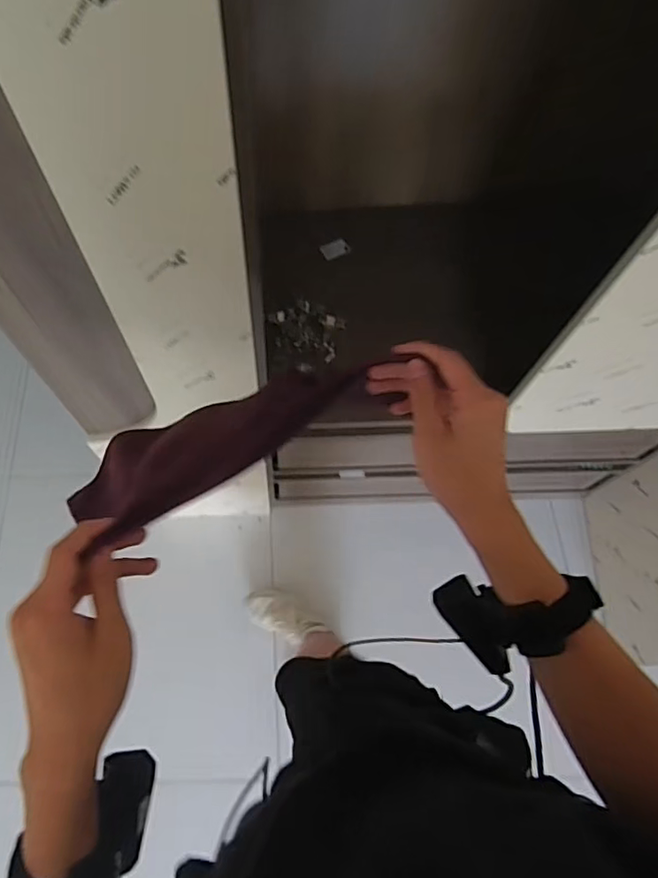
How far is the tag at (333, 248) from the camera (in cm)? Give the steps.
Edges: (321, 255), (348, 244)
Real size ≈ 6.5 cm
Apparent size = sqrt((348 - 321)^2 + (255 - 244)^2) = 29 px
Focal length ≈ 550 px
Depth = focal length * real size / apparent size = 550 * 6.5 / 29 = 123.3 cm
